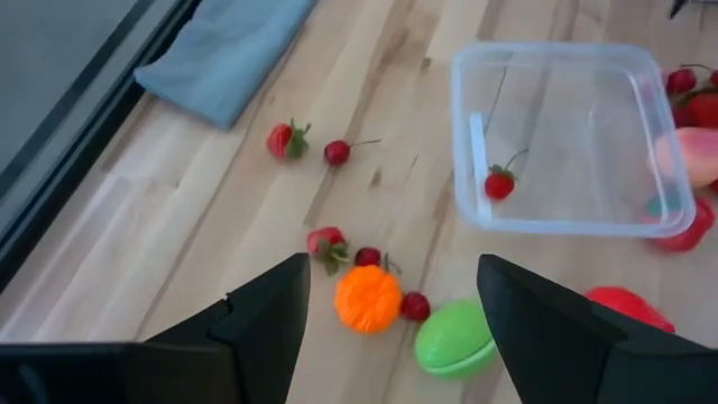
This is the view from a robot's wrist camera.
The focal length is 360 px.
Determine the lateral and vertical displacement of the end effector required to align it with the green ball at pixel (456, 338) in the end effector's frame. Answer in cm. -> 5.8 cm to the right, then 12.5 cm down
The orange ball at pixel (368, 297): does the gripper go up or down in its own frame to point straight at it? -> down
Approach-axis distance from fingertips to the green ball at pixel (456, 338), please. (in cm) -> 11.8 cm
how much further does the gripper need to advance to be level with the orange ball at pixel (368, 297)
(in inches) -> 5.5 in
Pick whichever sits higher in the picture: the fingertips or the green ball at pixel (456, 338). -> the fingertips
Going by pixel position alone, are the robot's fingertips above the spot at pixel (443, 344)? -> yes
